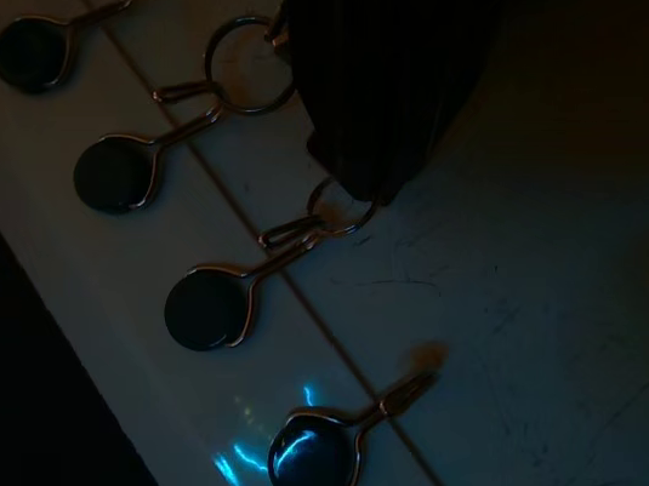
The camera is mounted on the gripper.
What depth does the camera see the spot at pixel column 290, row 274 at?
around 4.7 in

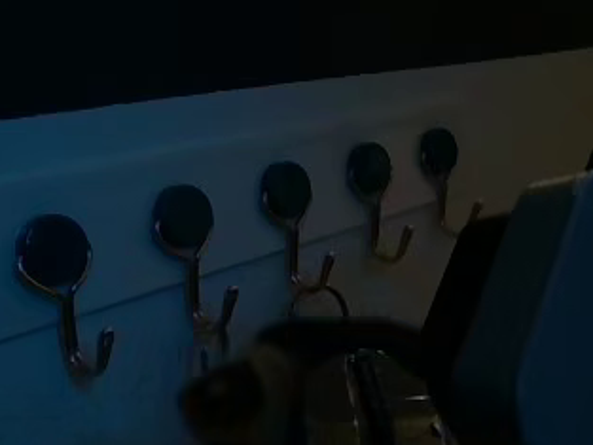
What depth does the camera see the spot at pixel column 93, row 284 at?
around 8.0 in

